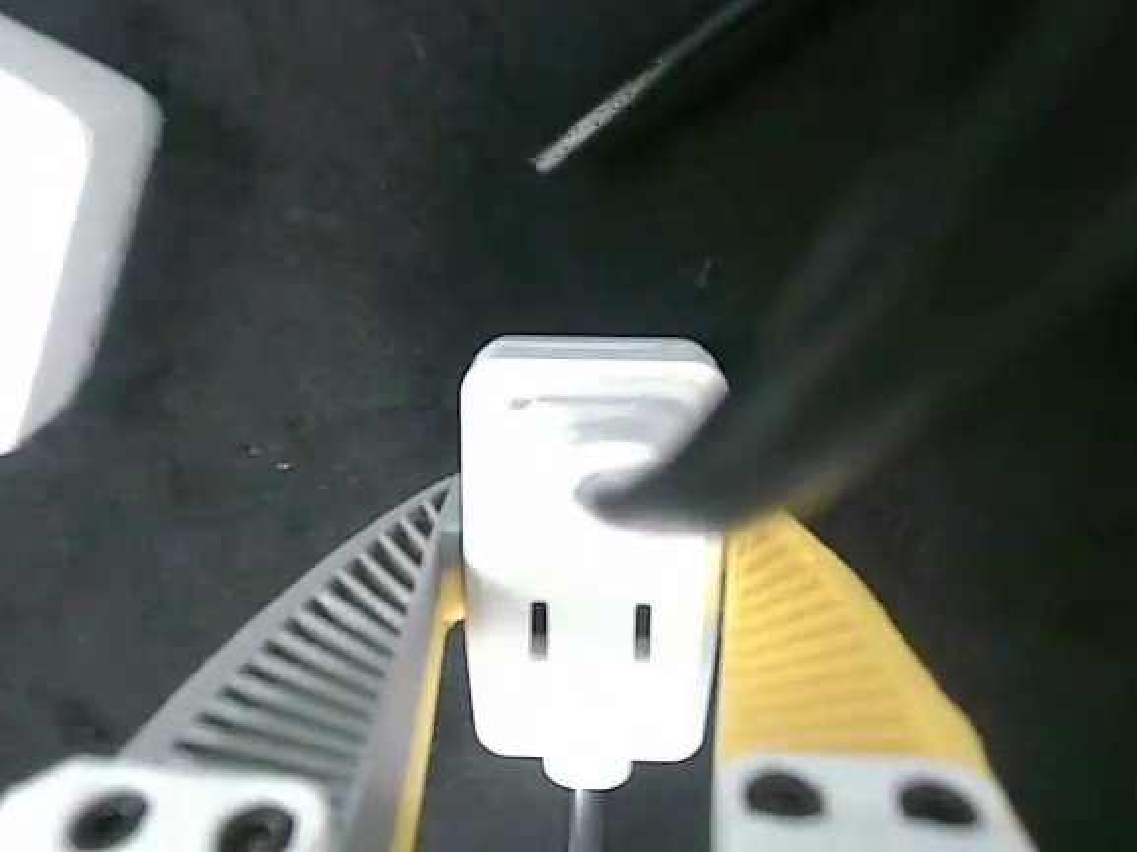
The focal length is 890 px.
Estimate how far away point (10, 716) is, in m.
0.157
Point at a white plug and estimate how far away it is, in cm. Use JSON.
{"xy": [590, 685], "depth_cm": 11.5}
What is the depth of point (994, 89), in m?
0.110
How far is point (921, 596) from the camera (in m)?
0.137
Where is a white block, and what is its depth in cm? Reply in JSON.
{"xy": [16, 239], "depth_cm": 10.2}
